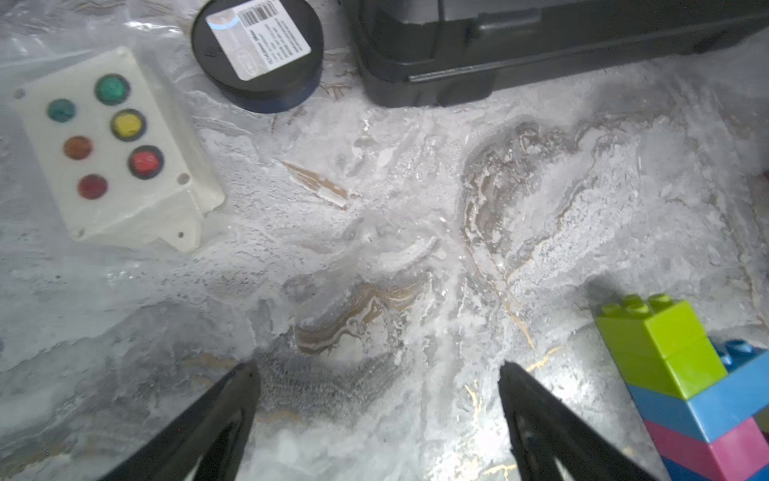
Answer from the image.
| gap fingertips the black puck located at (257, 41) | 19.8 centimeters |
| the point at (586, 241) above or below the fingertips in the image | above |
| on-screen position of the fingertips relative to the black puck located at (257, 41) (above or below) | below |
